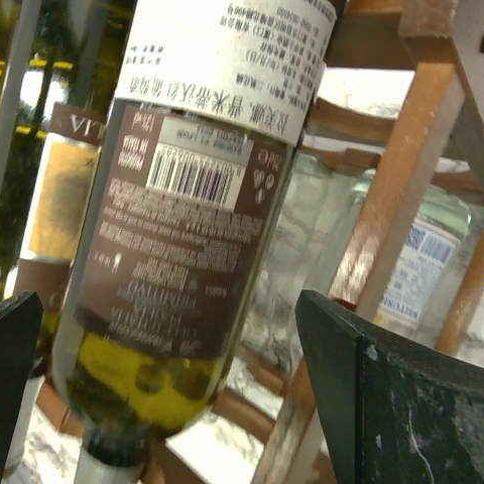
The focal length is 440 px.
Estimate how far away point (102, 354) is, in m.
0.15
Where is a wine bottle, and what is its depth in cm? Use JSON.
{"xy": [222, 66], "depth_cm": 12.8}
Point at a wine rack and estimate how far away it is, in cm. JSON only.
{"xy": [433, 37], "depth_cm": 12.8}
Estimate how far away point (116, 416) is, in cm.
15.8
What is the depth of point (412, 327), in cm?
30.3
